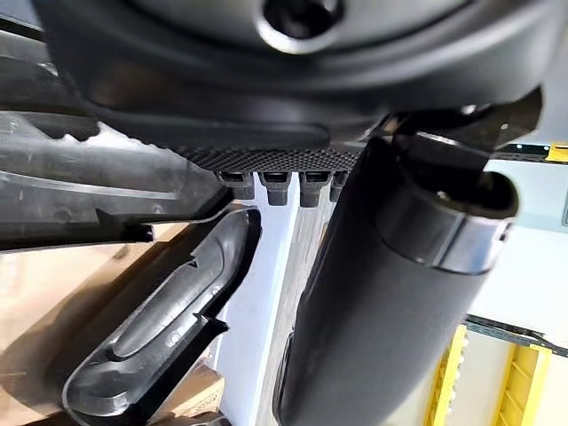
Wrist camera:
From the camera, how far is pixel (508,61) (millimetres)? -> 44 mm
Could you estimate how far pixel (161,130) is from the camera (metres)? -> 0.057 m
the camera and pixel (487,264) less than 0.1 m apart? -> yes
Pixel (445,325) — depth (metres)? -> 0.073 m
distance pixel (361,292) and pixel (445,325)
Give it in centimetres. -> 2.4 cm
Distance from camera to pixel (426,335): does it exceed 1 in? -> yes
